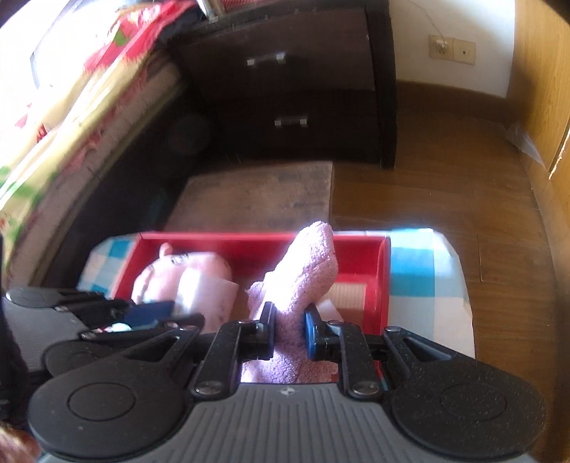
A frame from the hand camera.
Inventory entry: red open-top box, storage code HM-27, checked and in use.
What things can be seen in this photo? black gripper, red box, soft pink items, dark drawers, patterned fabric, wall sockets
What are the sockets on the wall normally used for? plugging in electrical devices
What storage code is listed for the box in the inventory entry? The storage code listed is HM-27.
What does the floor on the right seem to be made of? wood or wood-look material
Which is the more distant of point (334, 143) and the red box @ (382, 278)? point (334, 143)
